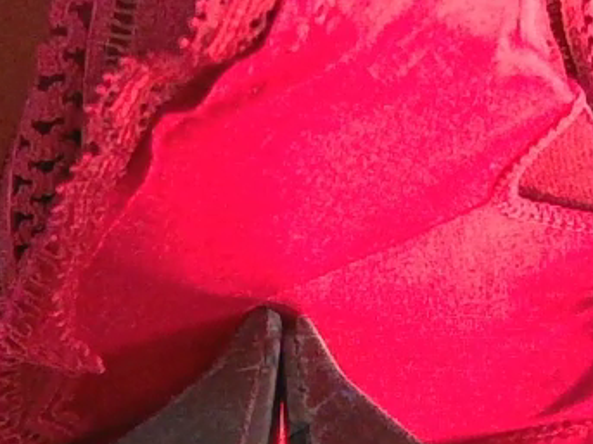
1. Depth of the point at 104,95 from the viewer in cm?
9.9 centimeters
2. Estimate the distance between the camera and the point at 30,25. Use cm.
14.4 centimeters
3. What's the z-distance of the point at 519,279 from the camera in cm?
14.2 centimeters
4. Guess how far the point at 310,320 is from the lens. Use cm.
13.5 centimeters
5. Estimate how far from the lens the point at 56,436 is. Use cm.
12.4 centimeters
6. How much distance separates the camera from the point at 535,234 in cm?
13.9 centimeters
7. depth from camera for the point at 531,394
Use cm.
15.4 centimeters
